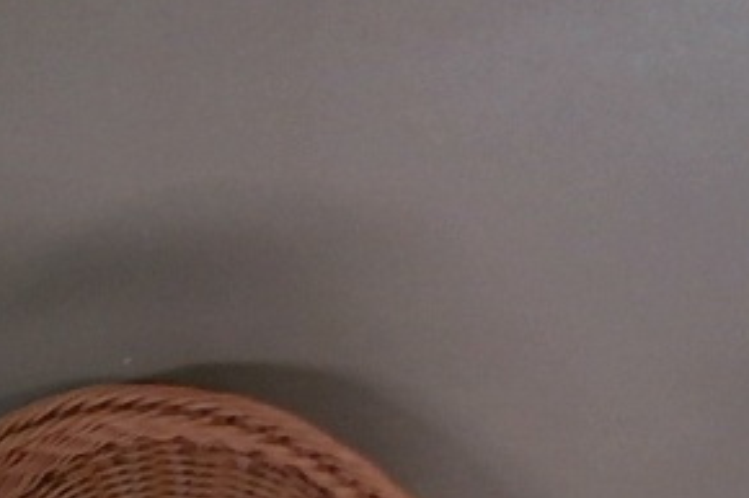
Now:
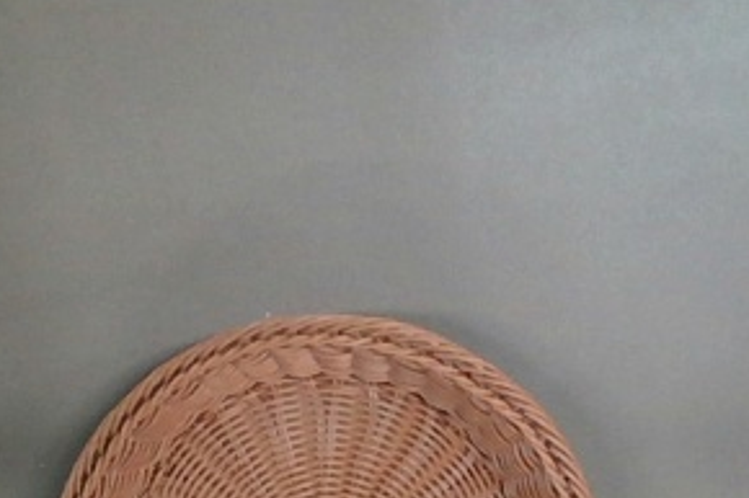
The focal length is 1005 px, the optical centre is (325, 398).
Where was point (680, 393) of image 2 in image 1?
[631, 479]
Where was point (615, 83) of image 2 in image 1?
[558, 88]
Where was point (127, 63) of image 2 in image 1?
out of view
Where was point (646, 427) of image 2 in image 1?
out of view
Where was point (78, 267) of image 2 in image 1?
out of view
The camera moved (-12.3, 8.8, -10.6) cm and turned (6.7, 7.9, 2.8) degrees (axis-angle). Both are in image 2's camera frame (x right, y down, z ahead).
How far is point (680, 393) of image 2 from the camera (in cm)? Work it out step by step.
Match in image 1: (631, 479)
Lens distortion: small
Corrected for the turn = (631, 479) rotated by (-6.7, -7.9, -2.8) degrees = (495, 583)
Parallax in y = 583 − 393 = 190 px
Pixels from centre = 583 − 398 = 185 px
Depth = (focal length × move down − pixels from centre × move ahead) ÷ parallax = (1005 × 8.8 − 185 × (-10.6)) ÷ 190 = (8844 − (-1961)) ÷ 190 = 10805 ÷ 190 = 56.9 cm
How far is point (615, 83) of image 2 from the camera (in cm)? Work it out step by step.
Match in image 1: (558, 88)
Lens distortion: small
Corrected for the turn = (558, 88) rotated by (-6.7, -7.9, -2.8) degrees = (399, 211)
Parallax in x = 399 − 615 = -216 px
Pixels from centre = 399 − 325 = 74 px
Depth = (focal length × move right − pixels from centre × move ahead) ÷ parallax = (1005 × (-12.3) − 74 × (-10.6)) ÷ (-216) = (-12361.5 − (-784.4)) ÷ (-216) = -11577.1 ÷ (-216) = 53.6 cm
